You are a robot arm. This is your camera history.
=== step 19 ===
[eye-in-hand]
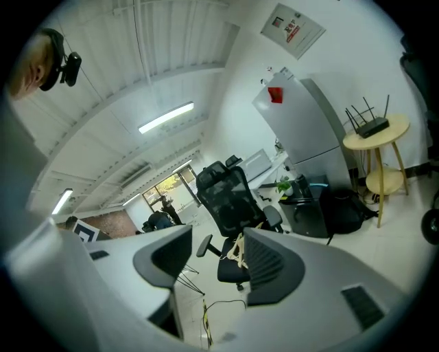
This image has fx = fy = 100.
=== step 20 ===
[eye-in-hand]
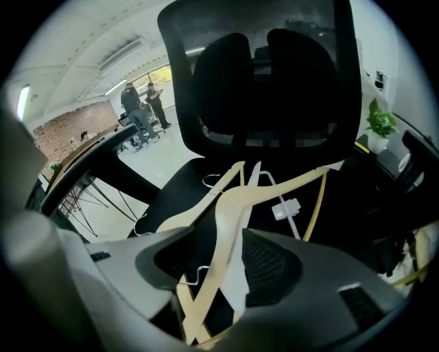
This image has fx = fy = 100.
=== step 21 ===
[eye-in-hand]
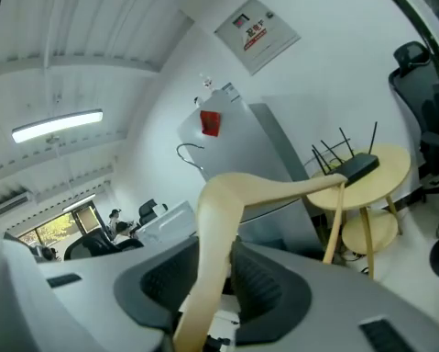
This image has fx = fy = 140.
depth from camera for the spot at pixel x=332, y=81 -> 0.68m.
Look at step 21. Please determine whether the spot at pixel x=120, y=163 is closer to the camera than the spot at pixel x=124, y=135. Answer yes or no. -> No.
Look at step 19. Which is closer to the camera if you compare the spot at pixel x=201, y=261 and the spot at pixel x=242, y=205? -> The spot at pixel x=242, y=205.
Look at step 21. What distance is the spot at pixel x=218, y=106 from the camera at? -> 0.80m.
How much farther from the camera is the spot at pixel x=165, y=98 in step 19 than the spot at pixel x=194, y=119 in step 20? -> 1.48m.
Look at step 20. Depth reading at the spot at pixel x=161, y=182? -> 1.37m.
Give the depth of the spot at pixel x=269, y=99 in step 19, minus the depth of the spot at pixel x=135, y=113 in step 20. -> -0.86m.
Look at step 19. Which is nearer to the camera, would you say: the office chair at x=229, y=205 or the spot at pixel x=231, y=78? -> The office chair at x=229, y=205.
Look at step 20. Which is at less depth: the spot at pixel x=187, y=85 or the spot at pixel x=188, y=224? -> The spot at pixel x=188, y=224.
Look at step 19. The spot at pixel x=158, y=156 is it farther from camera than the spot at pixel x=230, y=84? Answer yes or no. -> Yes.
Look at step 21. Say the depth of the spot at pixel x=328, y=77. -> 0.68m.
